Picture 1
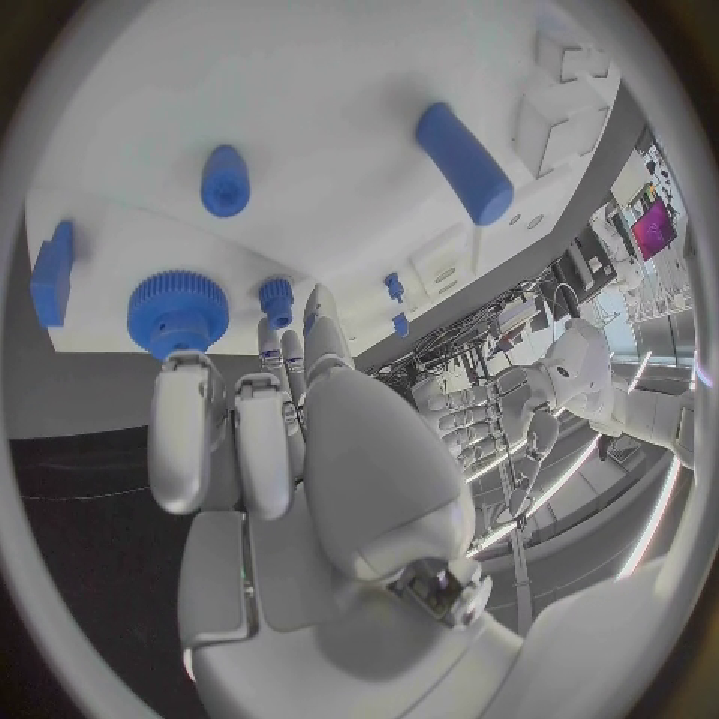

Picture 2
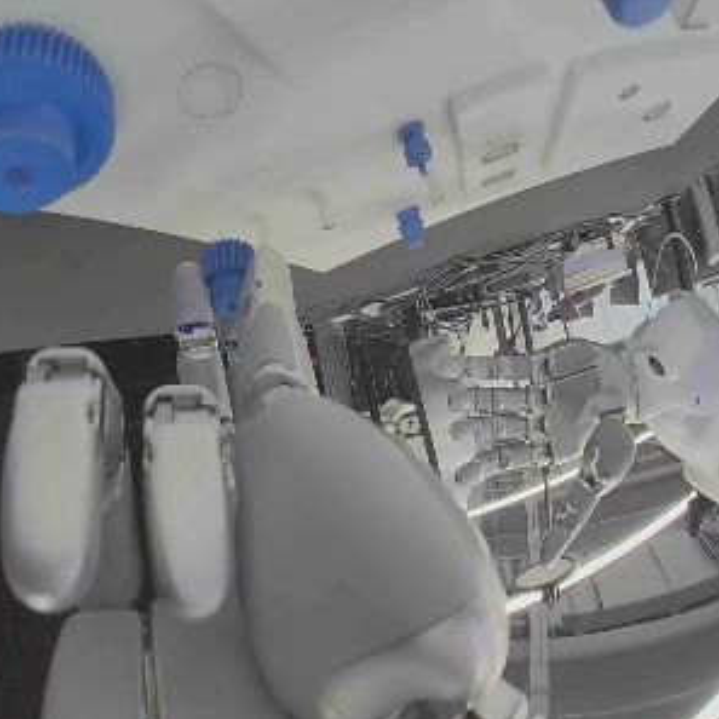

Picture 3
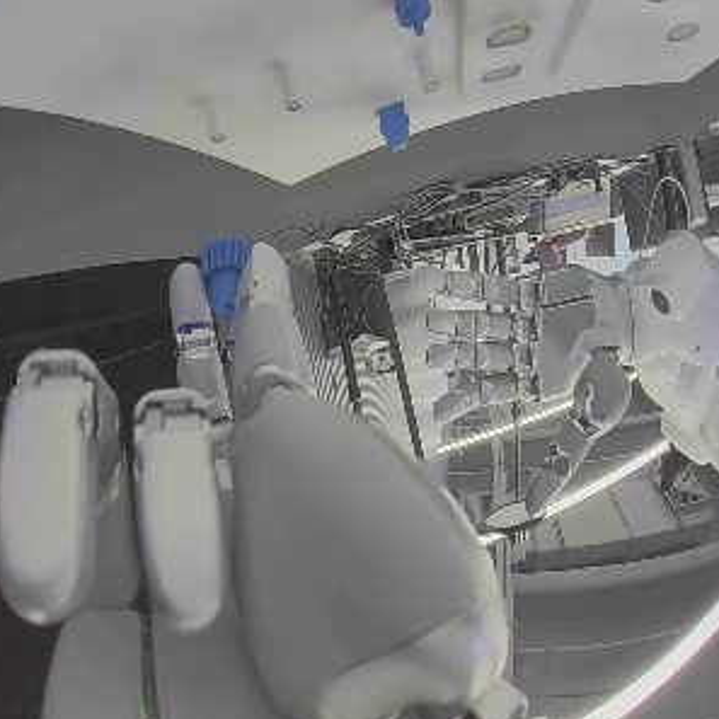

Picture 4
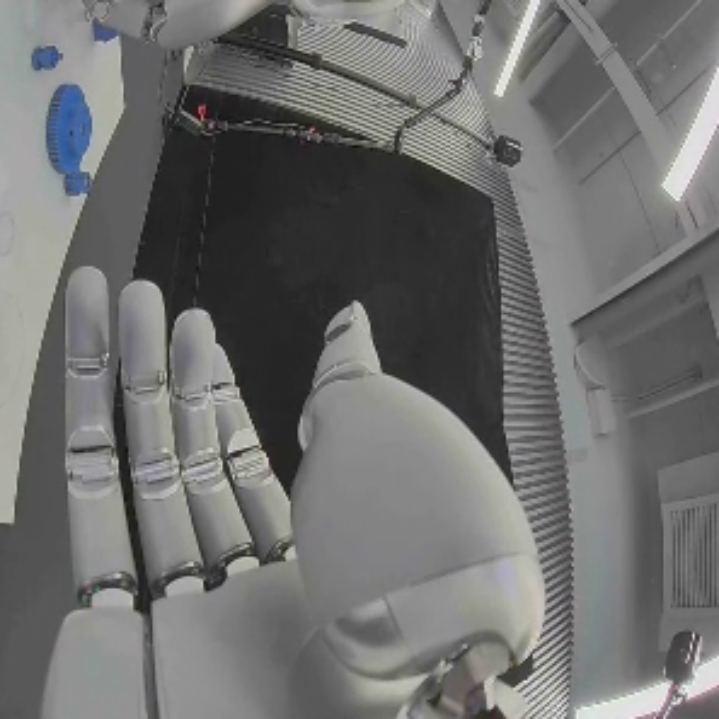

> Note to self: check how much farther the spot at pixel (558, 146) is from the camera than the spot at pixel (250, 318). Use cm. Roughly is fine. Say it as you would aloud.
One hundred sixty-seven centimetres.
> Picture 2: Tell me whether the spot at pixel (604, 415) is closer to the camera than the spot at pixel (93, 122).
No.
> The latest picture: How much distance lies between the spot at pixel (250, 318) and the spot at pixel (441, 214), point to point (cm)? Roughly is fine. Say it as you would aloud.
Eighty-three centimetres.
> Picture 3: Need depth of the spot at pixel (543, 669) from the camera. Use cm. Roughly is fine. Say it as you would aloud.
Two hundred eleven centimetres.
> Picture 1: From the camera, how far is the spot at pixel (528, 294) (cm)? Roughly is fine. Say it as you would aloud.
Forty-six centimetres.
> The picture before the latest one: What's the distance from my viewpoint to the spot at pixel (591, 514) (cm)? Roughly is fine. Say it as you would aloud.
Two hundred ninety-six centimetres.
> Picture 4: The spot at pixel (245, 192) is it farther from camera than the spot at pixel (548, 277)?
No.
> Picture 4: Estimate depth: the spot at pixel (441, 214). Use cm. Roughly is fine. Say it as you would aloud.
One hundred twenty-four centimetres.
